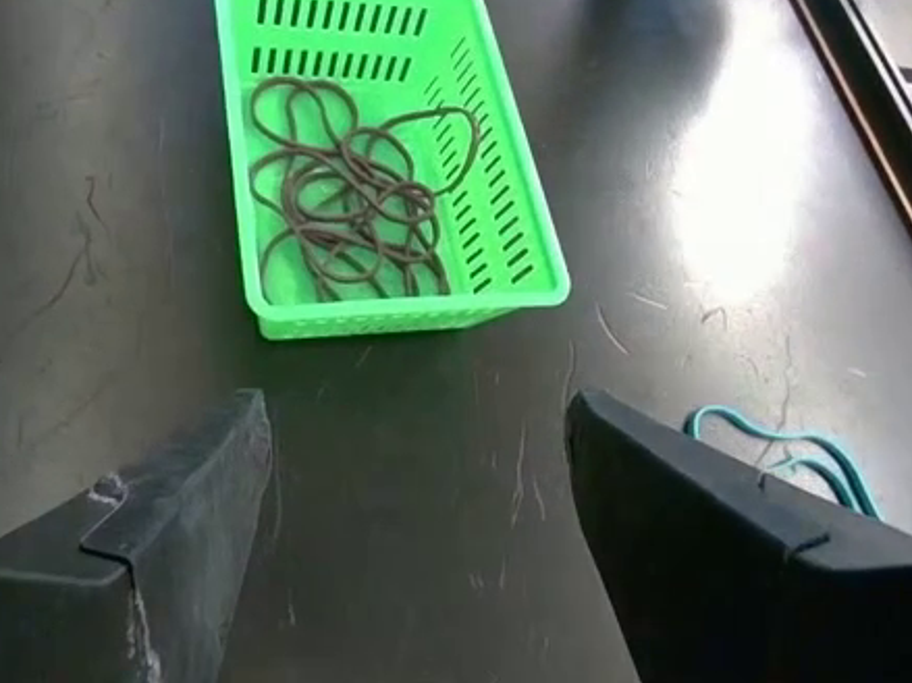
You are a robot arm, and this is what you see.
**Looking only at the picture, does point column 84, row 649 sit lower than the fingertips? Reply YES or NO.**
YES

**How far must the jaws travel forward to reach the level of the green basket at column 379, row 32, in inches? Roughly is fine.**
9

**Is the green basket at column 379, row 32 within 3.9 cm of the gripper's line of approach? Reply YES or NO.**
NO

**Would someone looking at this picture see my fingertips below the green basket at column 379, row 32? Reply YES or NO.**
YES

